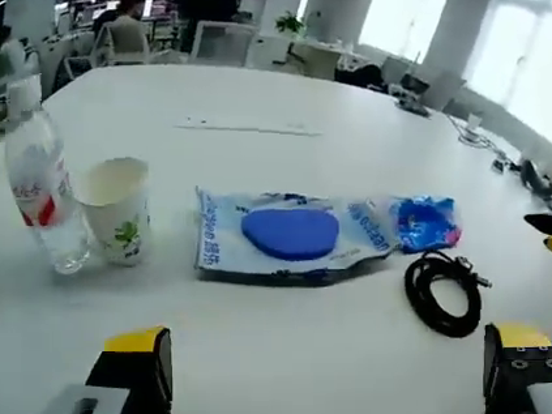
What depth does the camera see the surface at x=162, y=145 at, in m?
roughly 0.42 m
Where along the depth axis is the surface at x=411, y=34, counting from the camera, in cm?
roughly 275 cm
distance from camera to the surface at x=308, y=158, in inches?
roughly 18 in
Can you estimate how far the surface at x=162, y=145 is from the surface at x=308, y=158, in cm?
roughly 25 cm
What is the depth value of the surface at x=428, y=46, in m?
roughly 2.51 m
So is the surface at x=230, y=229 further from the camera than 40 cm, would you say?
no
